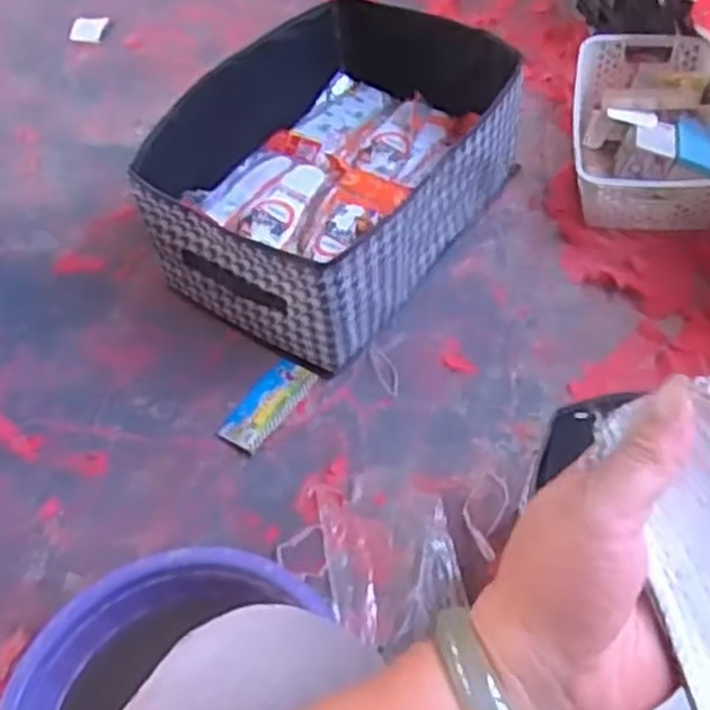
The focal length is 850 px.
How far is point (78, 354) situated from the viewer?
107.5 centimetres

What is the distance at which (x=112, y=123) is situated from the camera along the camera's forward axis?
1290mm

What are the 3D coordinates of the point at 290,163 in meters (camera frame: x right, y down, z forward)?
(-0.085, -0.251, 1.127)

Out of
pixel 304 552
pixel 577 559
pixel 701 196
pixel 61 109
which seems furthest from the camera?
pixel 61 109

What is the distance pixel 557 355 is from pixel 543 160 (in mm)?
350

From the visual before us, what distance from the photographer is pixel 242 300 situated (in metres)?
0.99

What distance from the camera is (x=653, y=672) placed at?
0.949 ft

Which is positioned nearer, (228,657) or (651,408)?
(651,408)

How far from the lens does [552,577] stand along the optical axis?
10.99 inches

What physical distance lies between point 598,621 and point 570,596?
0.01 meters

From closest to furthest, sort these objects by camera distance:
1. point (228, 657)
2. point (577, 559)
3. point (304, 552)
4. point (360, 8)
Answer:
point (577, 559) → point (228, 657) → point (304, 552) → point (360, 8)

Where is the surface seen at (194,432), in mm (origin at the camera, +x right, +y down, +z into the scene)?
(-181, 87, 974)

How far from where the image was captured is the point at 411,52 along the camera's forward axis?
1159mm

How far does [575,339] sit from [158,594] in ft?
1.78

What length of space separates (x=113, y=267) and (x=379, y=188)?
367 millimetres

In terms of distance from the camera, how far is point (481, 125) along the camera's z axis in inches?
38.70

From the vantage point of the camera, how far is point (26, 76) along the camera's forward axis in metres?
1.41

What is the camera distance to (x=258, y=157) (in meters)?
1.15

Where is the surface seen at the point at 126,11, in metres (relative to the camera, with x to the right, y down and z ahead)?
(-0.397, -0.599, 1.507)

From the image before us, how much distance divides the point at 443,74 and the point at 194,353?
500mm

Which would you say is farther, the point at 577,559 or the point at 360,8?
the point at 360,8

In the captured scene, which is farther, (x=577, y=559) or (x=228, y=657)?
(x=228, y=657)

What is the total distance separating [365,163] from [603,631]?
0.93 metres
